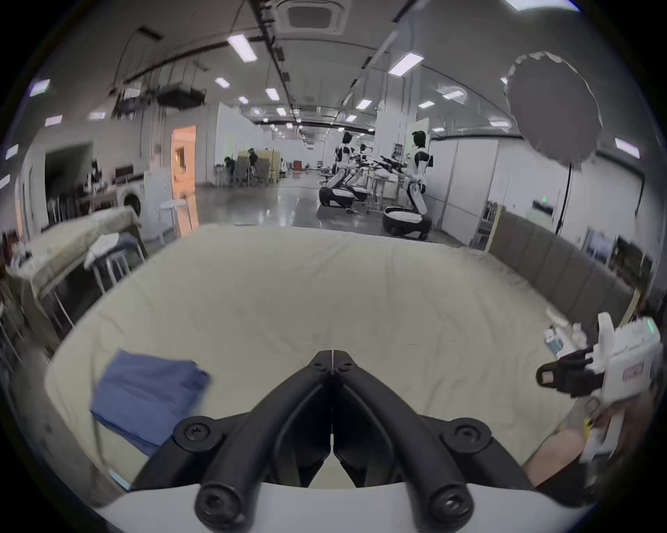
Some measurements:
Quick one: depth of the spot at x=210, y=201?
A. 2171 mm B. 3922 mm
B. 3922 mm
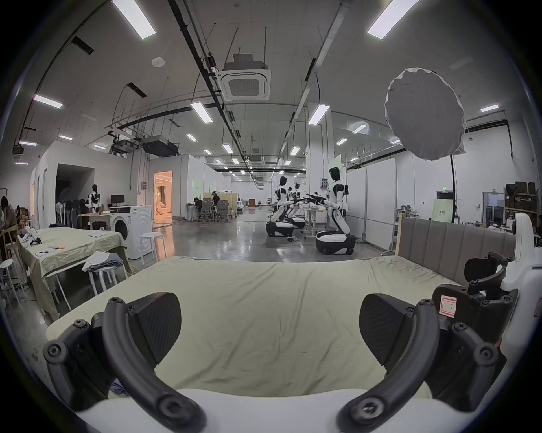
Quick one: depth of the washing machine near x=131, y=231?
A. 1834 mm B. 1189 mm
A. 1834 mm
